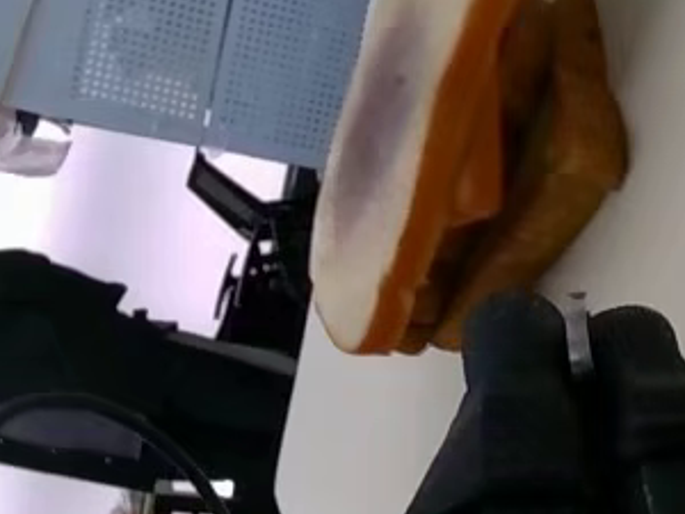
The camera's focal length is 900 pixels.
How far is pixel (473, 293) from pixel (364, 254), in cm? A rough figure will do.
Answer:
roughly 4 cm
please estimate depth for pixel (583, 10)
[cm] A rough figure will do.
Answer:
roughly 28 cm
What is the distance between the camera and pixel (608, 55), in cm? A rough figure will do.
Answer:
roughly 27 cm
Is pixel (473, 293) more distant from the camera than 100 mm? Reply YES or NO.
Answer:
YES
